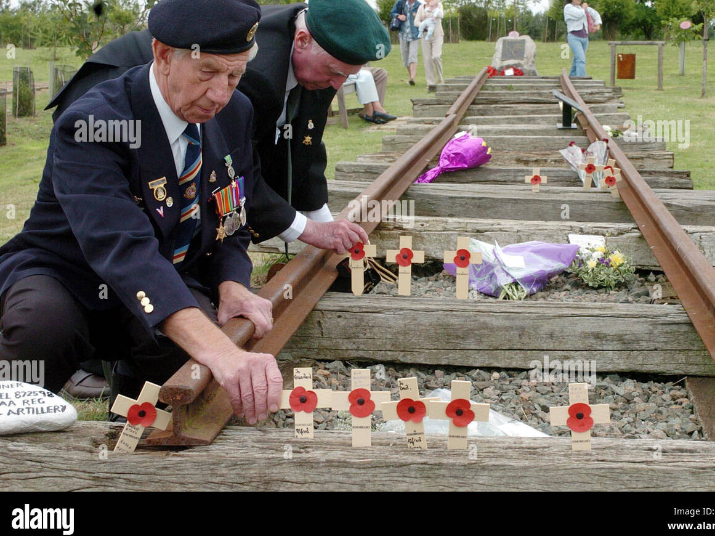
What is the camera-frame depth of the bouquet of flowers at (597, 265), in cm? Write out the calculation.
Edges: (568, 268), (634, 268)
Actual size parallel to the image plane ≈ 30.0 cm
Apparent size = 634 − 568 = 66 px
Focal length ≈ 820 px
Depth = focal length × actual size ÷ apparent size = 820 × 30.0 ÷ 66 = 372.7 cm
